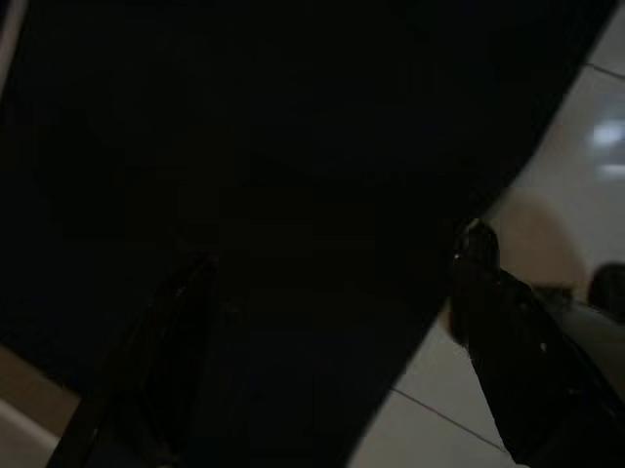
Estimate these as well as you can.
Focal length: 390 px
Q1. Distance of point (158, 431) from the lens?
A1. It's about 2.7 in away.

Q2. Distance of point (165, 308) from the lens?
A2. It's about 3.0 in away.

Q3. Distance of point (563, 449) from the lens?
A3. It's about 2.7 in away.

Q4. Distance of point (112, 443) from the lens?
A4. It's about 2.4 in away.

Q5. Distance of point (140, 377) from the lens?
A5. It's about 2.6 in away.

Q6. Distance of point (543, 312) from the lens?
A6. It's about 3.1 in away.

